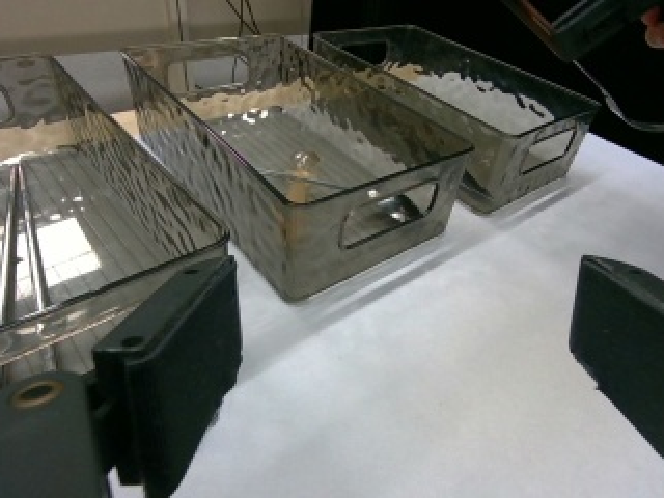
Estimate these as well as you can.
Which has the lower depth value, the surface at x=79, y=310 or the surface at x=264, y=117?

surface at x=79, y=310

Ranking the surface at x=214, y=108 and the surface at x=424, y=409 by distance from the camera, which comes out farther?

surface at x=214, y=108

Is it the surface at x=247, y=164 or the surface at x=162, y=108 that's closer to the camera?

surface at x=247, y=164

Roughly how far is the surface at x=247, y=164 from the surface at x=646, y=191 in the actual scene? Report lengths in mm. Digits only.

420

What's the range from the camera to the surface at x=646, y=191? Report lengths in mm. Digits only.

444

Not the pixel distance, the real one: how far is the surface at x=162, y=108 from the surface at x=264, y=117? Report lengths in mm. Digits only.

149

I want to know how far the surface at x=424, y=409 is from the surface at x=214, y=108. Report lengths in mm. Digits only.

360

